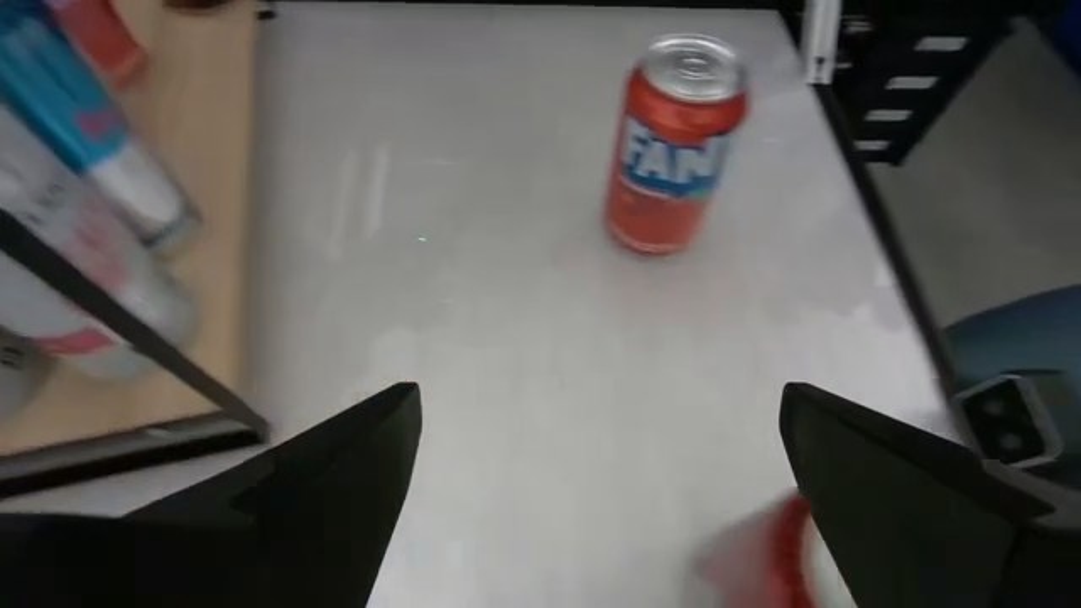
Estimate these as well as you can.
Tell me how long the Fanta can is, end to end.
124 mm.
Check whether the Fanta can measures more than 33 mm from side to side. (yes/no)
Yes.
